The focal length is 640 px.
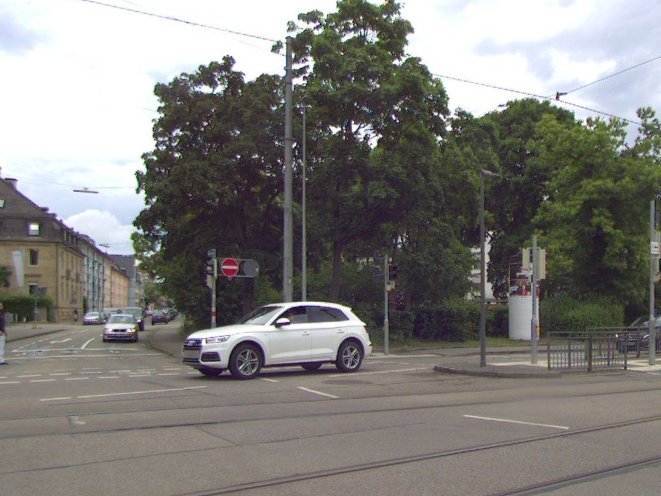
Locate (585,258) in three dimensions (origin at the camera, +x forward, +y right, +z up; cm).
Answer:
(3457, 1415, -53)

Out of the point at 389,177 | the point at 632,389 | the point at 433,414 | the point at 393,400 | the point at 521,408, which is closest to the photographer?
the point at 433,414

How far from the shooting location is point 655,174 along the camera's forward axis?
32.0 meters

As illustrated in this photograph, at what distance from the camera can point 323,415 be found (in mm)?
8504

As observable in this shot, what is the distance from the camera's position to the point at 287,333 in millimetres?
14373

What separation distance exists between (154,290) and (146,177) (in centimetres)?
1539

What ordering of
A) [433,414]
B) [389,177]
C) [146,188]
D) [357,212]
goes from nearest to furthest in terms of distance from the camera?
[433,414], [389,177], [357,212], [146,188]

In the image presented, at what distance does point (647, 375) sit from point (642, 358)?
3983 millimetres

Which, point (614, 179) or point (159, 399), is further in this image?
point (614, 179)

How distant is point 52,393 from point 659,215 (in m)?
48.2

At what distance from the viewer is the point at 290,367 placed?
15.5 metres

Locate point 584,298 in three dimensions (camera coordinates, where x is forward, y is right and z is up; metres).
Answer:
(32.06, 13.10, -2.50)

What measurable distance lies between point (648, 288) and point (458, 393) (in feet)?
97.9

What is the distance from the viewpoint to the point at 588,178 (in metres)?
32.5

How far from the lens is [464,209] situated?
25.5m

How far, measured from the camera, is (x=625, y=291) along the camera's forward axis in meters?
34.6

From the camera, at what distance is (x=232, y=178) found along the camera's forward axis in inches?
1197

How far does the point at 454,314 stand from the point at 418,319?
437 cm

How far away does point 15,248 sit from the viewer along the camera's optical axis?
247 ft

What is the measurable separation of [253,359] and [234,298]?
21.1m

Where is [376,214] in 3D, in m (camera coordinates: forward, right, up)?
(24.45, 1.78, 1.19)

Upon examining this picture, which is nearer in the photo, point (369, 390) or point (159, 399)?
point (159, 399)

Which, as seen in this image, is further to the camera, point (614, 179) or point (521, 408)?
point (614, 179)
